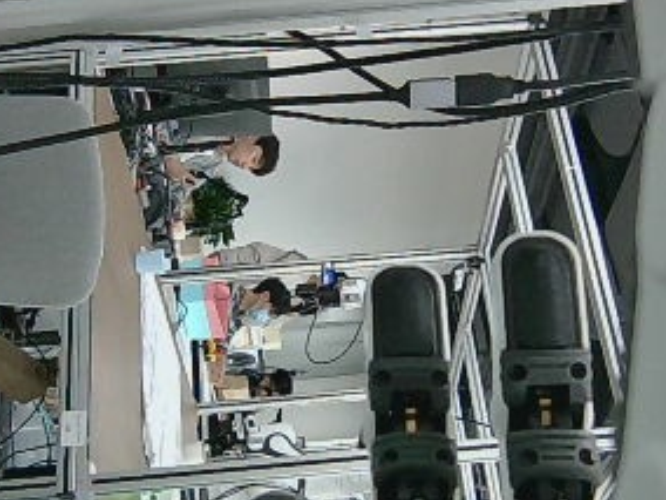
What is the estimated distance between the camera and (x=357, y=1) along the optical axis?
0.56 m

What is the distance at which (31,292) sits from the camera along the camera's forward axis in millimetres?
1785

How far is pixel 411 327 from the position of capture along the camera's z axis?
0.29 m

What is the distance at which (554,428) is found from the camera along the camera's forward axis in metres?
0.25

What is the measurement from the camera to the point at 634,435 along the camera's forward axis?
0.10 meters

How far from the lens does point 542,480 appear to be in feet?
0.80
